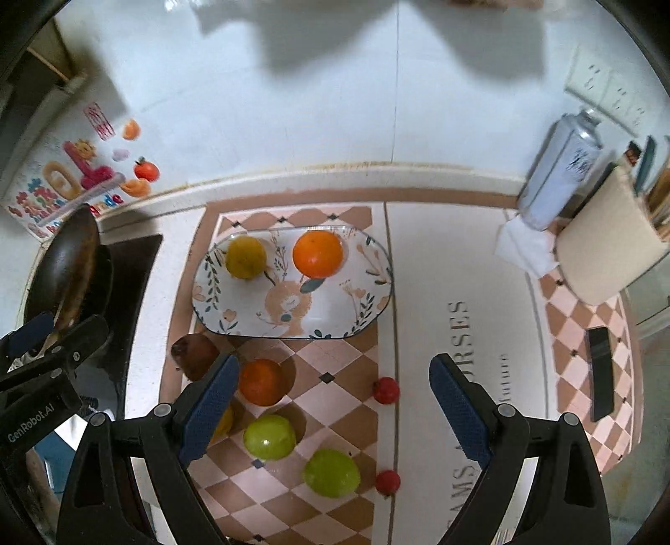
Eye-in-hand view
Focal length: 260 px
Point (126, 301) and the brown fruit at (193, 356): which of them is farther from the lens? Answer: point (126, 301)
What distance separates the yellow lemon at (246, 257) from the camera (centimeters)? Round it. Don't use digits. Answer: thirty-two centimetres
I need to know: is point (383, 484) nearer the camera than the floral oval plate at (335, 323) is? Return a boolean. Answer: true
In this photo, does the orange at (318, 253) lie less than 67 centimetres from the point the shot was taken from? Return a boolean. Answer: true
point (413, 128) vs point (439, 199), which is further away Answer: point (439, 199)
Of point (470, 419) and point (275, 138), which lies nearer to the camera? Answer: point (470, 419)
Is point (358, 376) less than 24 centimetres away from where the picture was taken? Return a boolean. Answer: false
